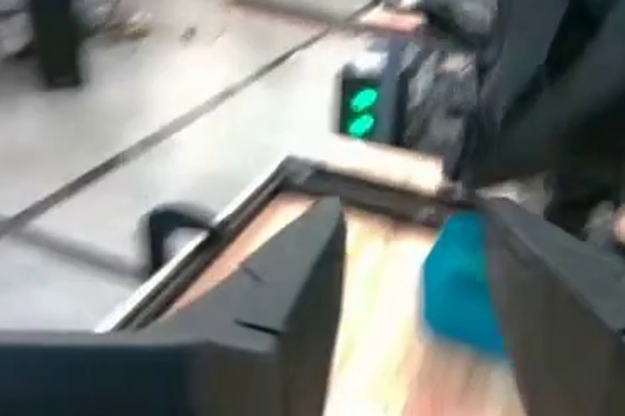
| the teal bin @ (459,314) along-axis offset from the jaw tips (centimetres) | 32.5 |
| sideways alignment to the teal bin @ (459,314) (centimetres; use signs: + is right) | +7.1 |
